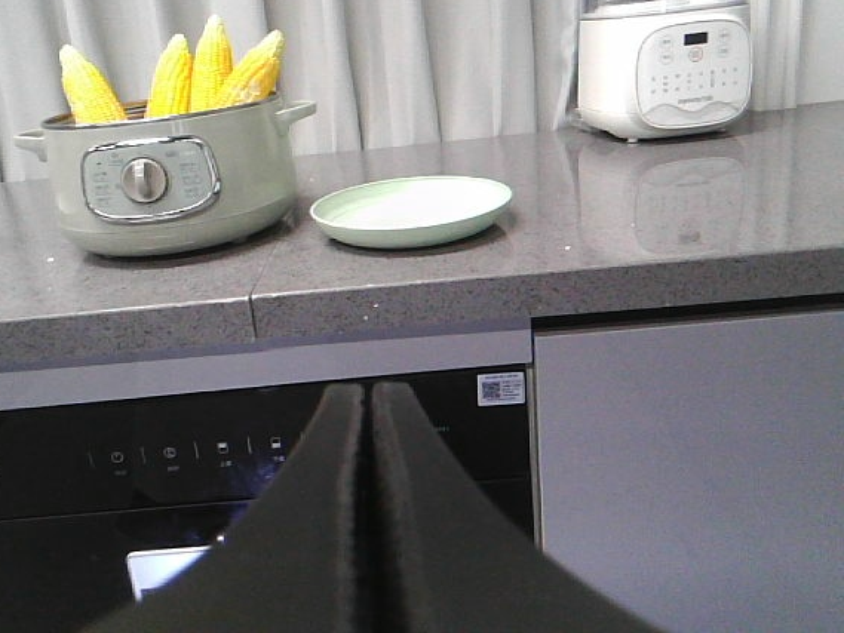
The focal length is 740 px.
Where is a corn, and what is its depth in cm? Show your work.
Location: (94, 103)
Opposite edges: (64, 93), (104, 78)
Apparent size = sqrt((104 - 64)^2 + (93 - 78)^2) = 43 px
Actual size: about 4.4 cm
Distance = focal length * actual size / apparent size = 740 * 4.4 / 43 = 75.7 cm
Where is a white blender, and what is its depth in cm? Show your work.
Location: (663, 51)
Opposite edges: (579, 31), (748, 31)
Apparent size = 748 - 579 = 169 px
Actual size: about 21.9 cm
Distance = focal length * actual size / apparent size = 740 * 21.9 / 169 = 95.9 cm
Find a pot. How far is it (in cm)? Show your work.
Location: (202, 180)
Opposite edges: (52, 185), (292, 169)
Apparent size = sqrt((292 - 52)^2 + (185 - 169)^2) = 241 px
Actual size: about 22.9 cm
Distance = focal length * actual size / apparent size = 740 * 22.9 / 241 = 70.3 cm
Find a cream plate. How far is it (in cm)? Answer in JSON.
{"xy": [417, 211], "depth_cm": 76.3}
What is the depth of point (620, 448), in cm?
64.3
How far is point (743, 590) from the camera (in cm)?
68.9
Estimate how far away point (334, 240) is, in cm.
71.5
